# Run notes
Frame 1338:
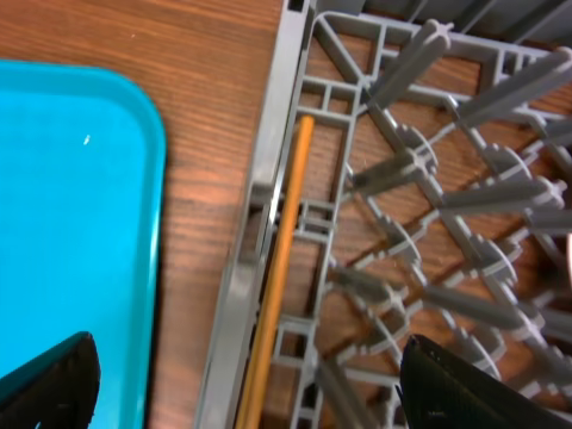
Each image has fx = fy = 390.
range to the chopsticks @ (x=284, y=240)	21 centimetres
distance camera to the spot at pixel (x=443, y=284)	24 centimetres
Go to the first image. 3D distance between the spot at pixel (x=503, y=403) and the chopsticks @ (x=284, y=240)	15 centimetres
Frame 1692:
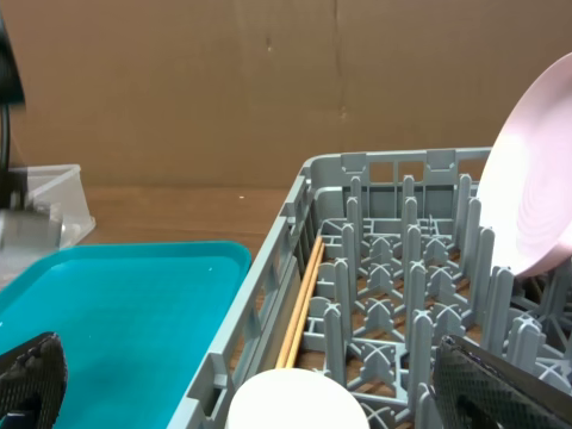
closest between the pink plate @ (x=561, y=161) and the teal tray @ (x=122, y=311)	The pink plate
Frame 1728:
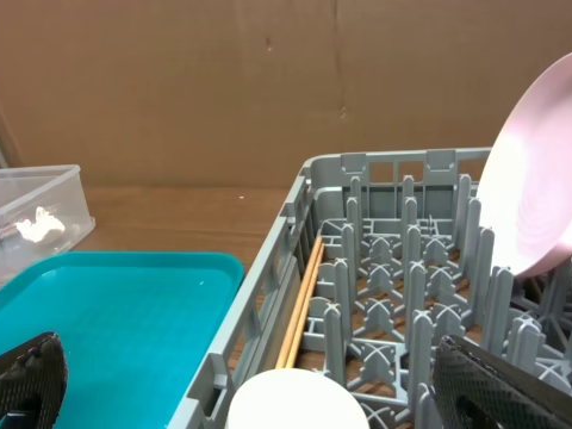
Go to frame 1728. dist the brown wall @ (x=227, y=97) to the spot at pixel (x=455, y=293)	45 centimetres
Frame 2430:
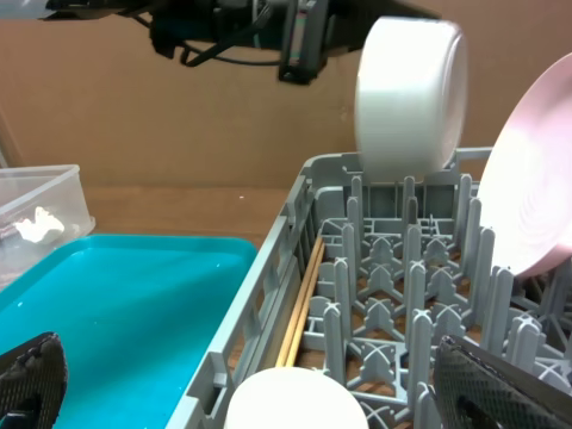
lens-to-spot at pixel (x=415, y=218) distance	43 centimetres
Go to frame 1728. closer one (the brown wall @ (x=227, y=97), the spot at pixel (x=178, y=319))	The spot at pixel (x=178, y=319)
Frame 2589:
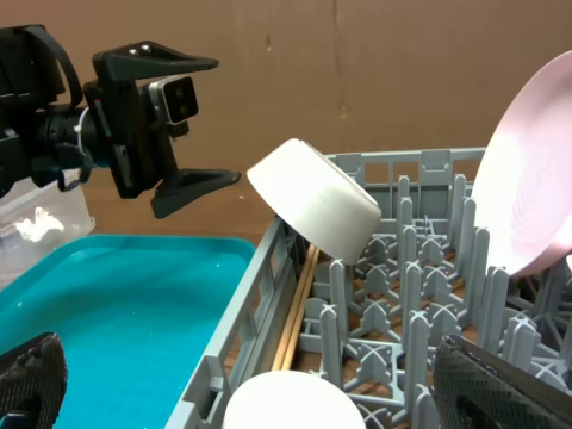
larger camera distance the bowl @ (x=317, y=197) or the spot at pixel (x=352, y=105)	The spot at pixel (x=352, y=105)
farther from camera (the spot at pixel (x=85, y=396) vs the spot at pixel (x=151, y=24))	The spot at pixel (x=151, y=24)
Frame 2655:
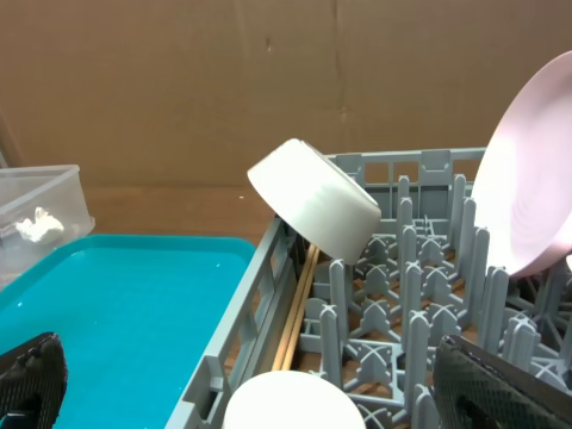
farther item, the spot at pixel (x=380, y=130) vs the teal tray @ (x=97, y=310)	The spot at pixel (x=380, y=130)
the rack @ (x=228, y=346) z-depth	22 centimetres
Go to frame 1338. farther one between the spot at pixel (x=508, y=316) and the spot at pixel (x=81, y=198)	The spot at pixel (x=81, y=198)
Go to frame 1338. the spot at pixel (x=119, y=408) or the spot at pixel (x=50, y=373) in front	The spot at pixel (x=50, y=373)
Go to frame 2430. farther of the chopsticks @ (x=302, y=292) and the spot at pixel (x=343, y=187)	The spot at pixel (x=343, y=187)
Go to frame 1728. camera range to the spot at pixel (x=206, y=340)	36 centimetres
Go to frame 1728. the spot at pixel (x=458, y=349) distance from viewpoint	9 centimetres
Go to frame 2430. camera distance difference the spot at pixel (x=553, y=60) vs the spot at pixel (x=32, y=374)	42 centimetres
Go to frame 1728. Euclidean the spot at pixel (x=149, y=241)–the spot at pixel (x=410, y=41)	45 centimetres
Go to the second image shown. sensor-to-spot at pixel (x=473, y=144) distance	56 centimetres
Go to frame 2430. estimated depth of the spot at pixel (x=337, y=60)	55 centimetres
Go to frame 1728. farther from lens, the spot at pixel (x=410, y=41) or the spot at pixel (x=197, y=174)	The spot at pixel (x=197, y=174)
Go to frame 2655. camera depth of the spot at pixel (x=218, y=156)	68 centimetres
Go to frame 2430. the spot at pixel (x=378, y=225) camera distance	48 centimetres
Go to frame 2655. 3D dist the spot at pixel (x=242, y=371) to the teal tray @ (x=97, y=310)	25 centimetres
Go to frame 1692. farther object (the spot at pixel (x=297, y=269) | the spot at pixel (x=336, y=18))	The spot at pixel (x=336, y=18)
